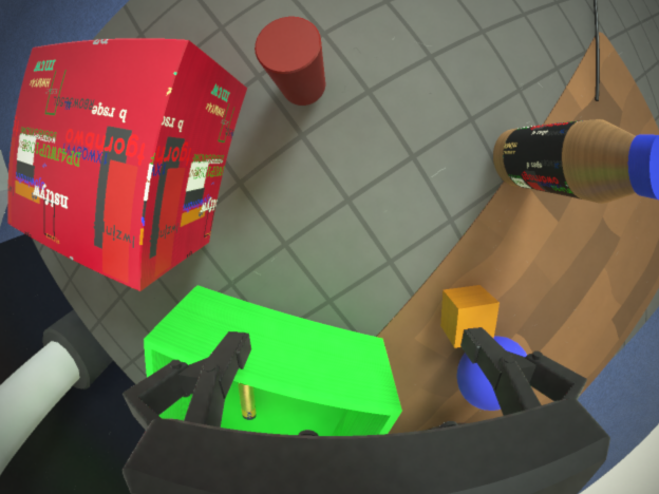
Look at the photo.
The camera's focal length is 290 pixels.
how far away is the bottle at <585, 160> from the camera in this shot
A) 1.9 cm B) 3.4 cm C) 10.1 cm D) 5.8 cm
C
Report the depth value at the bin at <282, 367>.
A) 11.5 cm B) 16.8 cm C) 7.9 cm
B
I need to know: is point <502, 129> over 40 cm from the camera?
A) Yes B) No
B
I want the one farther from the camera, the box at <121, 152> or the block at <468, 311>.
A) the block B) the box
A
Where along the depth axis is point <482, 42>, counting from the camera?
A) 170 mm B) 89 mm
A
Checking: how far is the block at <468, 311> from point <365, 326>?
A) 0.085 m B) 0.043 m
A
